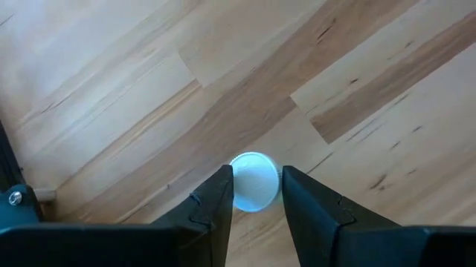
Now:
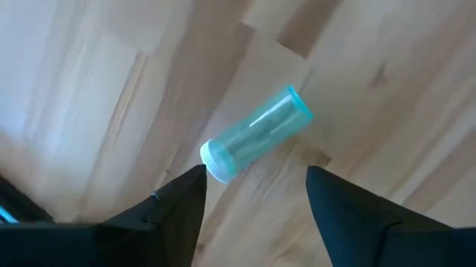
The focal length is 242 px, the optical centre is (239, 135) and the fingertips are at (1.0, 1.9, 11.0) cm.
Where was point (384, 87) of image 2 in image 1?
[381, 193]
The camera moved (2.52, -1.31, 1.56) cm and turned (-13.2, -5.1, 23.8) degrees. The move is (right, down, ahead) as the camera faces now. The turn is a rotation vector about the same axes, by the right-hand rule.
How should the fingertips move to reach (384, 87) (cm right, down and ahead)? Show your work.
In image 1: (381, 193)
Lens distortion: small
Corrected for the turn = (381, 193) rotated by (13.2, 5.1, -23.8) degrees = (412, 69)
Shift in x = 412 - 384 = 28 px
Pixels from centre = 412 - 239 = 173 px
Depth = (focal length * move right - pixels from centre * move ahead) / shift = (242 * 2.52 - 173 * 1.56) / 28 = (609.84 - 269.88) / 28 = 339.96 / 28 = 12.1 cm
Right of the camera ~ 7.4 cm
Down from the camera ~ -2.4 cm
Offset = (right, down, depth) - fingertips = (7.4, -2.4, 12.1) - (1.0, 1.9, 11.0) = (6.4, -4.3, 1.1) cm
If I closed now, would that point be between the fingertips? no
